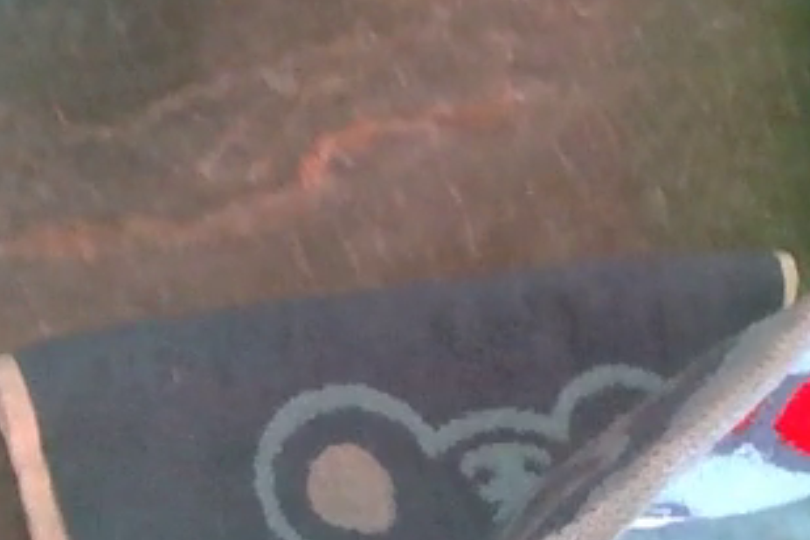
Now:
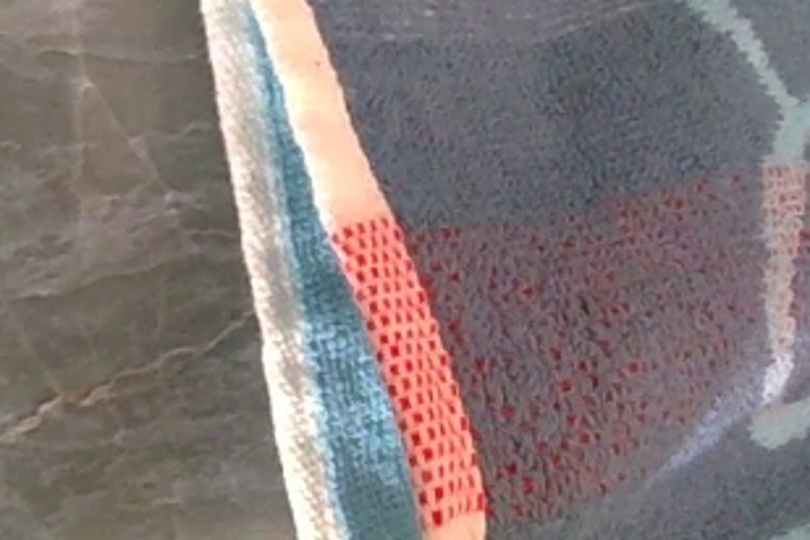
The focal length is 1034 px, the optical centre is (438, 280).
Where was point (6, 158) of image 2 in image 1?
out of view
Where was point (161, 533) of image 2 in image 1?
out of view
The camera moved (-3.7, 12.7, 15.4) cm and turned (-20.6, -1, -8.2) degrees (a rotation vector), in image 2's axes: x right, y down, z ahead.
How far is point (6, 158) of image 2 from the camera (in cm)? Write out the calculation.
In image 1: out of view, so can't triangulate
Estimated depth ≈ 12.1 cm
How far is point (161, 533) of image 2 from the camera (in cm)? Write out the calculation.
In image 1: out of view, so can't triangulate
Estimated depth ≈ 13.4 cm
